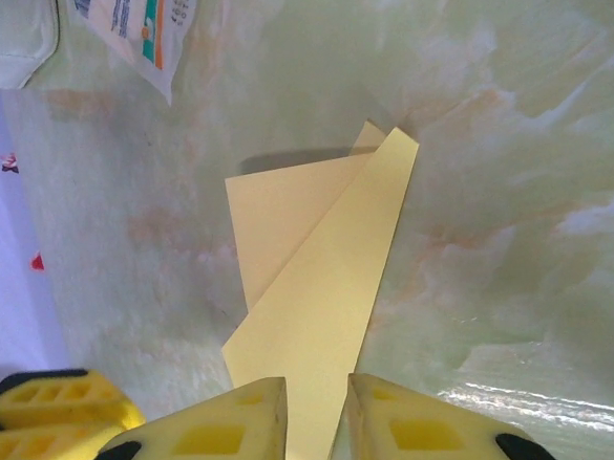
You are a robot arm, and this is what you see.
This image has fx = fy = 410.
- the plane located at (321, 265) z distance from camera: 0.147 m
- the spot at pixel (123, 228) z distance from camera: 0.308 m
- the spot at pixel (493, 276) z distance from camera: 0.103 m
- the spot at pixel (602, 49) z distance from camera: 0.079 m
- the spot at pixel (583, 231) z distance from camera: 0.087 m
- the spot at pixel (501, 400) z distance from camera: 0.108 m
